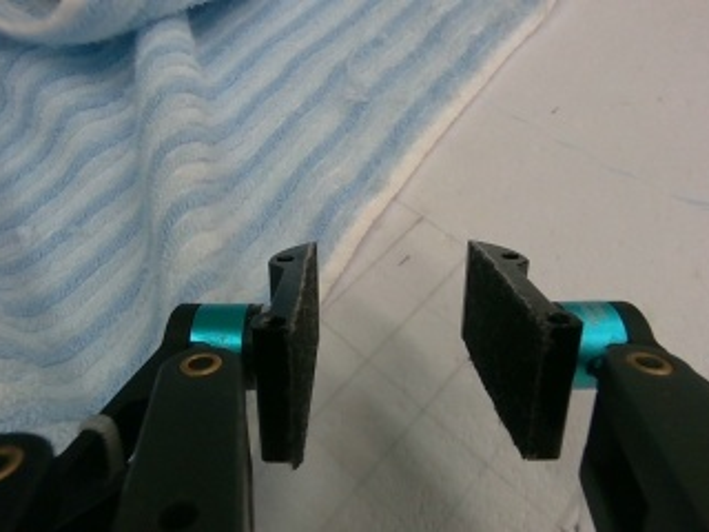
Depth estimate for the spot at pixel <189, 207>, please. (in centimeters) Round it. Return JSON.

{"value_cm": 15}

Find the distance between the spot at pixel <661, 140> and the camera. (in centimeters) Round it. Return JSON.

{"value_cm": 17}

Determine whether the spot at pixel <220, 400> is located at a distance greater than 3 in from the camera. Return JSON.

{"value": false}

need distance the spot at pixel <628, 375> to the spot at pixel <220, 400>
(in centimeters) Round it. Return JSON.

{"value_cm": 5}

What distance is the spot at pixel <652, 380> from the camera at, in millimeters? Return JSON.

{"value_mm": 65}

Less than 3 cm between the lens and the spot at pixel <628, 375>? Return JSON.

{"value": false}

